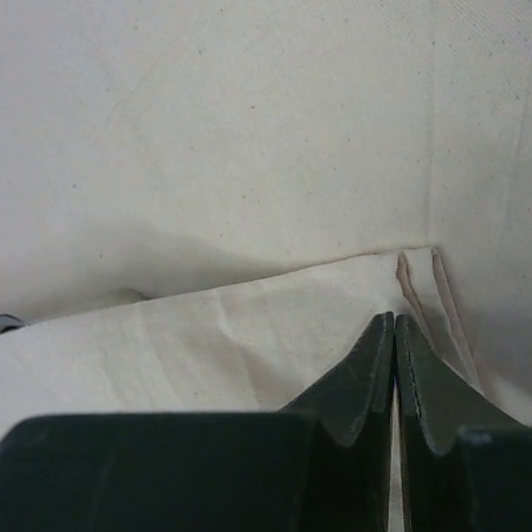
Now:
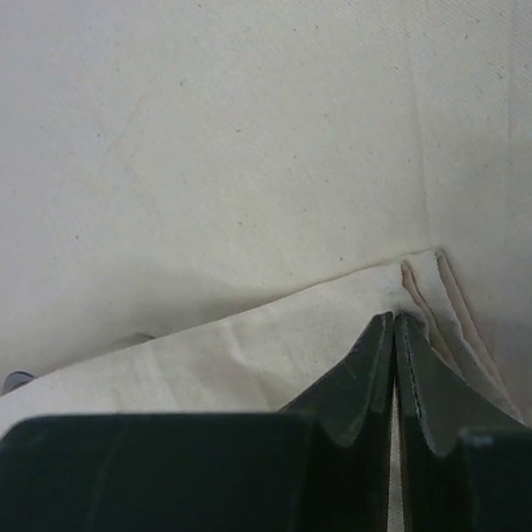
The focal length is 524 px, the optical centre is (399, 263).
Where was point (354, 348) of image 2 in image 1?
on the gripper
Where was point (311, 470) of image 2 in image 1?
on the gripper
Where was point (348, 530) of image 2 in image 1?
on the gripper
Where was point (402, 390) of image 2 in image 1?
on the gripper
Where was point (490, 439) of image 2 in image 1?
on the gripper
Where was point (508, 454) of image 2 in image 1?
on the gripper
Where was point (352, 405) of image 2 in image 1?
on the gripper
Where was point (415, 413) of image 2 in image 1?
on the gripper
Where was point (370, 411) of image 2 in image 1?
on the gripper
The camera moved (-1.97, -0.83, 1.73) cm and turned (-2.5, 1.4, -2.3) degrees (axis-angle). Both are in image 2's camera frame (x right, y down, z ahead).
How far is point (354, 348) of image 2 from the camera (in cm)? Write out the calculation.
Match in image 1: it moves with the camera, so can't triangulate
Estimated depth ≈ 11.3 cm
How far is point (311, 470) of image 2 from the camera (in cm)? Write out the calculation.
Match in image 1: it moves with the camera, so can't triangulate
Estimated depth ≈ 3.4 cm
